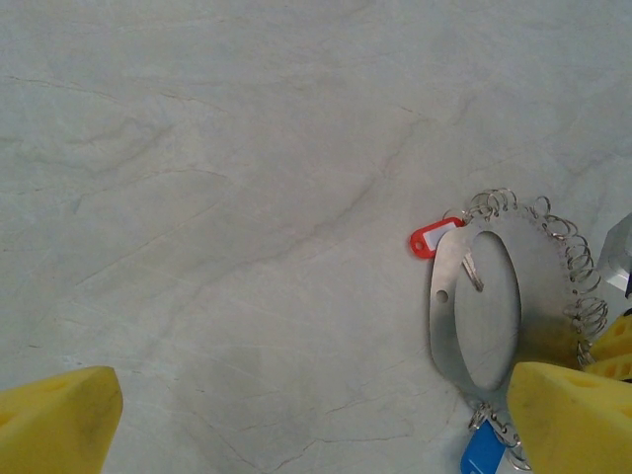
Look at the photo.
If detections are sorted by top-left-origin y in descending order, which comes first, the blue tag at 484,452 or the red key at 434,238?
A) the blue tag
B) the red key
A)
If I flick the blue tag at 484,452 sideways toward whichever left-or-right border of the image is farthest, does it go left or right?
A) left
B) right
A)
